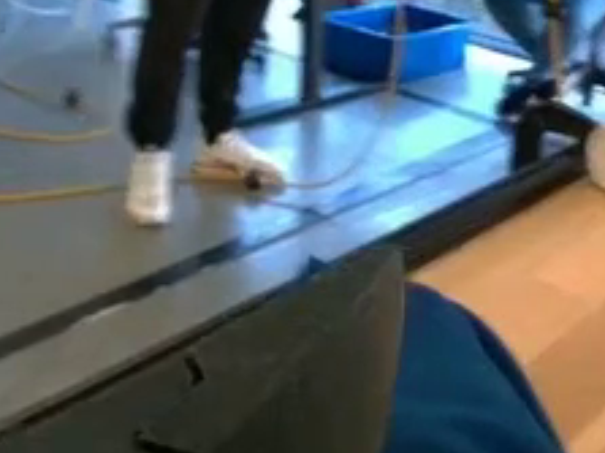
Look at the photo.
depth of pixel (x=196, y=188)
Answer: 8.7 feet
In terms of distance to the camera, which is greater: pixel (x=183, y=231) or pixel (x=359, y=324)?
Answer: Pixel (x=183, y=231)
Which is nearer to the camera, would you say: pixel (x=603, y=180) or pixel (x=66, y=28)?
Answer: Pixel (x=603, y=180)
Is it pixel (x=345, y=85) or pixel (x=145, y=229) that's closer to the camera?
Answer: Pixel (x=145, y=229)
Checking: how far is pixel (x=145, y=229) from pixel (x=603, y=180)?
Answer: 6.3 feet
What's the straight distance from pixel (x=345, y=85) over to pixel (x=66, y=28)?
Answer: 4.1 feet
